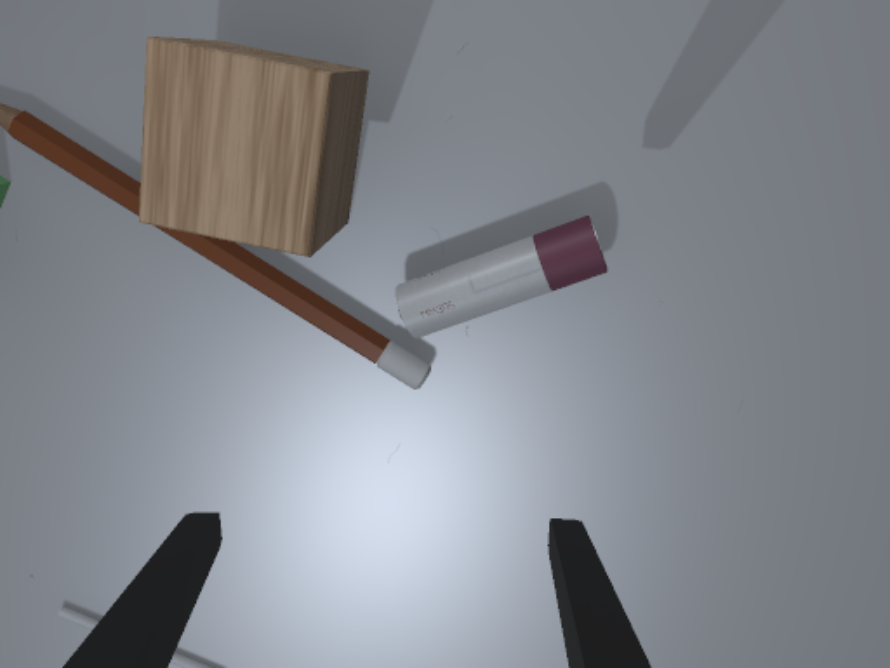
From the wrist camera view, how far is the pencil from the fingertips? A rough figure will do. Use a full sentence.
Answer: The gap from the gripper tips to the pencil is around 10cm.
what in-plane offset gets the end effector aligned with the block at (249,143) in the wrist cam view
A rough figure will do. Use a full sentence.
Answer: Depth aside, aligning with the block at (249,143) needs a move of 3cm left and 6cm up.
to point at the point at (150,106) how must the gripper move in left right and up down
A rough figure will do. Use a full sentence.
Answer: Along its own axes, the gripper should go toward the point at (150,106) by 5cm left and 6cm up.
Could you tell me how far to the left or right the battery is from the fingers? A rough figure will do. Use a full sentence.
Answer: The left/right displacement of the battery relative to the tool tip is 2cm right.
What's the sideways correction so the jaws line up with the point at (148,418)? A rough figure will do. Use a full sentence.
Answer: For the fingers to line up with the point at (148,418), the hand should shift 8cm left.
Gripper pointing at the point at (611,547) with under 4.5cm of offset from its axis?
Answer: no
